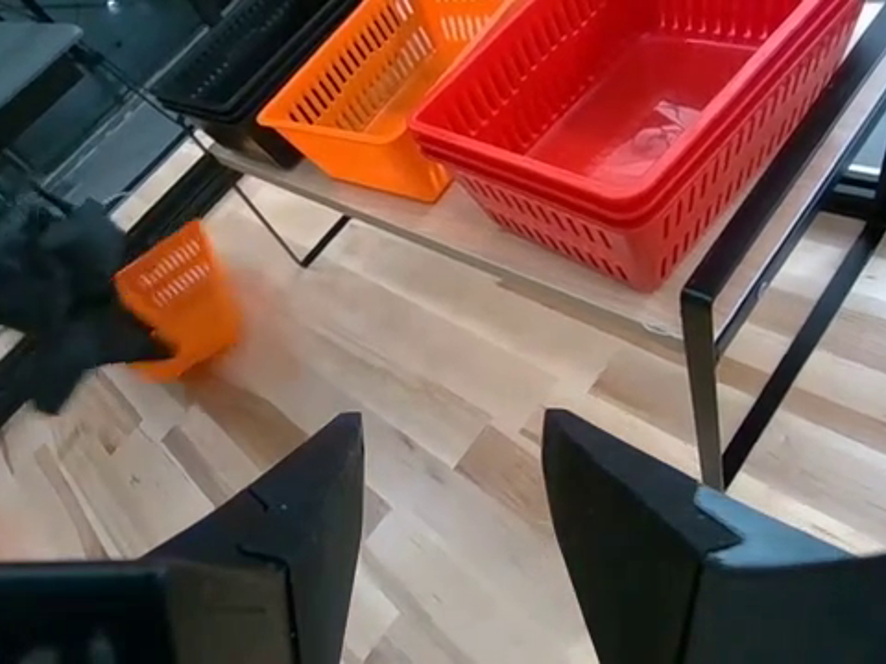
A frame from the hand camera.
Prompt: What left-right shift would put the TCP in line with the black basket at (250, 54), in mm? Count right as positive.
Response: -121

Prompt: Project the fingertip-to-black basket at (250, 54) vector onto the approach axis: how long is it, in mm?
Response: 383

